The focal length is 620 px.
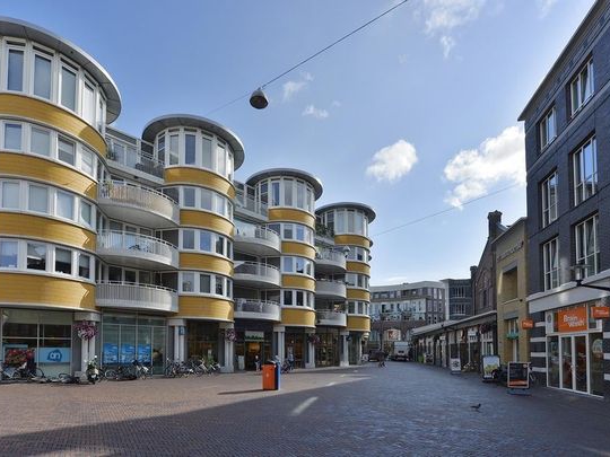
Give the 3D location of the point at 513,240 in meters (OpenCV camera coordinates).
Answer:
(10.90, 0.65, 32.76)

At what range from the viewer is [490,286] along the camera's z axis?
43.5 m

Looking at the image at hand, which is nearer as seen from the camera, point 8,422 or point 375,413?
point 8,422

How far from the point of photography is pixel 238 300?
40.1 metres

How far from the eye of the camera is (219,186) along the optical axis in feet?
119

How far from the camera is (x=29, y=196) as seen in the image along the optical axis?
24.7m

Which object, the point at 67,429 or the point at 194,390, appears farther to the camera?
the point at 194,390

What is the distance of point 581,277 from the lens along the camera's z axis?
21828mm

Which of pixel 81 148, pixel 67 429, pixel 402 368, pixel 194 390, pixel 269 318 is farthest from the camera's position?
pixel 402 368

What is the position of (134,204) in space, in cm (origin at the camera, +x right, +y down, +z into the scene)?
(-816, -114, 2992)

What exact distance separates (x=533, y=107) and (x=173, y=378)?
2094 cm

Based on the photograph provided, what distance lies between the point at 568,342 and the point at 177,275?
1976 centimetres

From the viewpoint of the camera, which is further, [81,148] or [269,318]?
[269,318]

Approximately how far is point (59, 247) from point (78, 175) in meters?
3.30

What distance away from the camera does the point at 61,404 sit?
16.3m

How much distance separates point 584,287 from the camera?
2065cm

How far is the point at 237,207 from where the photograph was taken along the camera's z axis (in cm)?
4260

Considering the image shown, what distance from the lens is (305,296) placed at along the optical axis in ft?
155

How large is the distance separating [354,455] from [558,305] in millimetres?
16755

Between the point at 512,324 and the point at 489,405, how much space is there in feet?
55.1

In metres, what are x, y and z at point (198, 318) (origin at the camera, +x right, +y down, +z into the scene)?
(-5.85, 4.95, 34.18)

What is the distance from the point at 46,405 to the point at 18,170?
11.7m

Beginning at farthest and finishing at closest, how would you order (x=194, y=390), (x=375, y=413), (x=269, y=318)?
(x=269, y=318)
(x=194, y=390)
(x=375, y=413)
